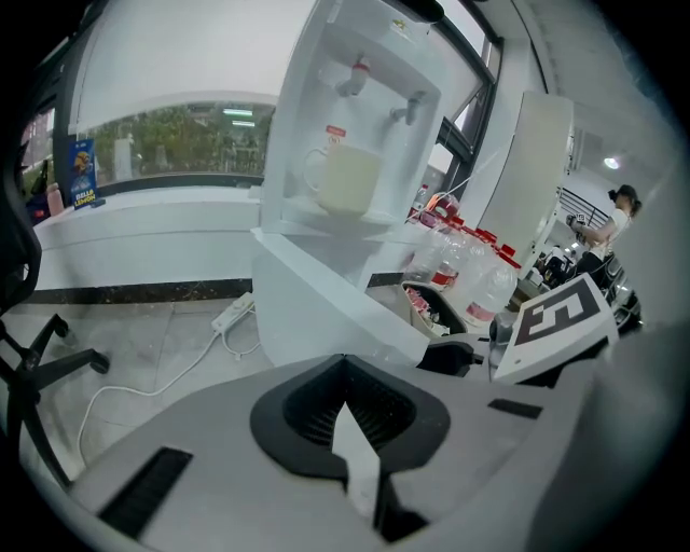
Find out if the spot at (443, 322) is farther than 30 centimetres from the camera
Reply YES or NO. YES
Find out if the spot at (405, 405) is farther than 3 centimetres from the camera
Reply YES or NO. YES
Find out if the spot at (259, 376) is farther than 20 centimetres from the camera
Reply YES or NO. NO
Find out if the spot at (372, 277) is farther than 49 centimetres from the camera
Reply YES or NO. YES
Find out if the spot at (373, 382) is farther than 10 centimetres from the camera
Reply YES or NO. NO
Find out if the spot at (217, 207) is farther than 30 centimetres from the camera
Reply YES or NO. YES
